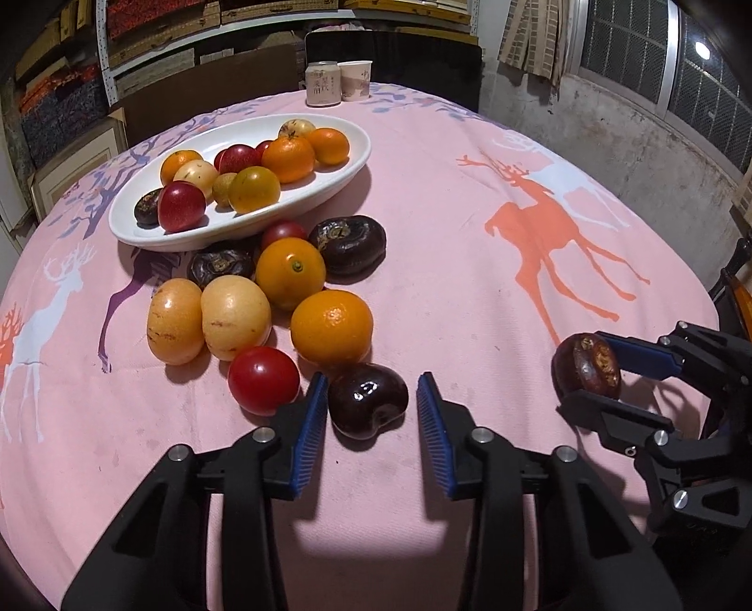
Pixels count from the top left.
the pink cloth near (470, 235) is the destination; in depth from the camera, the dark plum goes farther
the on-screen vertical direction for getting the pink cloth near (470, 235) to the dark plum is down
